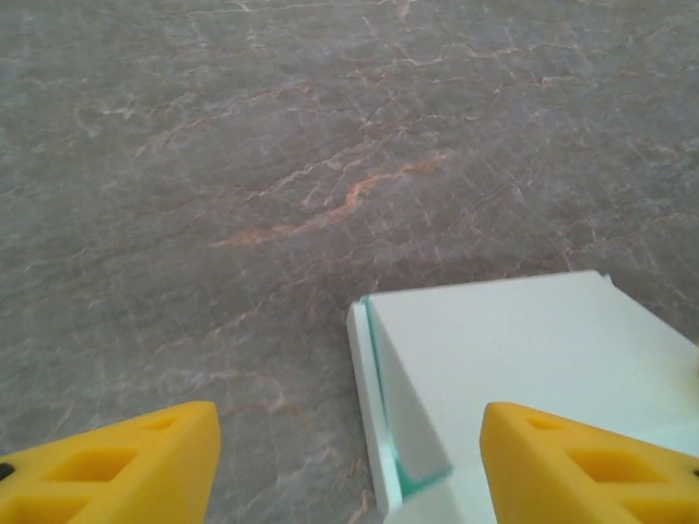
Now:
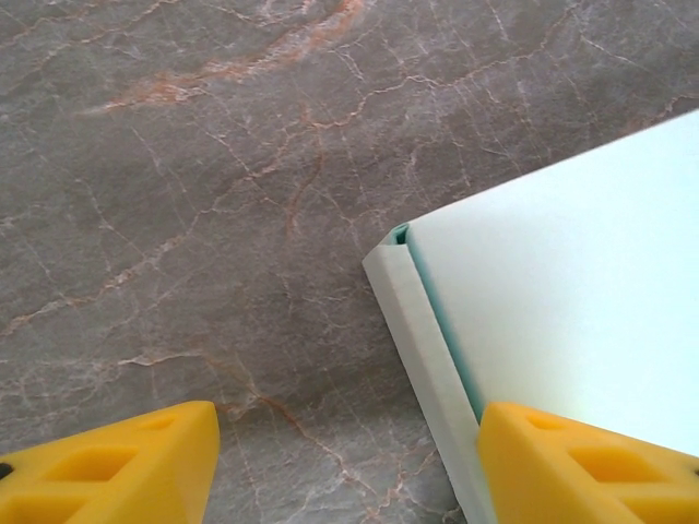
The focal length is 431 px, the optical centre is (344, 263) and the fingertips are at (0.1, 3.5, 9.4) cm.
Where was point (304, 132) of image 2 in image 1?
[320, 264]
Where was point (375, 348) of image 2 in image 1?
[349, 380]
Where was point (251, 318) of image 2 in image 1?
[284, 357]
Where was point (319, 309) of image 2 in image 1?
[321, 356]
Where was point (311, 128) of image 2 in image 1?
[324, 262]
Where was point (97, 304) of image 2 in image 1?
[204, 342]
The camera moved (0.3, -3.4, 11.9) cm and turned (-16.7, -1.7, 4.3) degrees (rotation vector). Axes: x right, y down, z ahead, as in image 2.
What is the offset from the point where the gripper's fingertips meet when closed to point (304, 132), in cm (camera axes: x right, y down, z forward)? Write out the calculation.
Same point in image 1: (320, 264)
Lens distortion: small
Without the rotation = (320, 264) rotated by (16.7, 1.7, -4.3) degrees = (327, 136)
Parallax in x = 327 - 304 = 23 px
Pixels from centre = 327 - 344 = -17 px
Depth = (focal length * move right - pixels from centre * move ahead) / parallax = (431 * 0.3 - (-17) * 11.9) / 23 = (129.3 - (-202.3)) / 23 = 331.6 / 23 = 14.4 cm
Right of the camera = (x - centre x) * depth / focal length = (304 - 344) * 14.4 / 431 = -1.3 cm
Down from the camera = (y - centre y) * depth / focal length = (132 - 263) * 14.4 / 431 = -4.4 cm
Offset = (right, down, depth) - fingertips = (-1.3, -4.4, 14.4) - (0.1, 3.5, 9.4) = (-1.4, -7.9, 5.0) cm
Between the fingers? no
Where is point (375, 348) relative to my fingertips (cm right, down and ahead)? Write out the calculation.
Same point in image 1: (349, 380)
Lens distortion: small
Without the rotation = (349, 380) rotated by (16.7, 1.7, -4.3) degrees = (365, 251)
Parallax in y = 251 - 348 = -97 px
Pixels from centre = 251 - 263 = -12 px
Depth = (focal length * move down - pixels from centre * move ahead) / parallax = (431 * (-3.4) - (-12) * 11.9) / (-97) = (-1465.4 - (-142.8)) / (-97) = -1322.6 / (-97) = 13.6 cm
Right of the camera = (x - centre x) * depth / focal length = (375 - 344) * 13.6 / 431 = 1.0 cm
Down from the camera = (y - centre y) * depth / focal length = (348 - 263) * 13.6 / 431 = 2.7 cm
Offset = (right, down, depth) - fingertips = (1.0, 2.7, 13.6) - (0.1, 3.5, 9.4) = (0.9, -0.8, 4.2) cm
Between the fingers? no
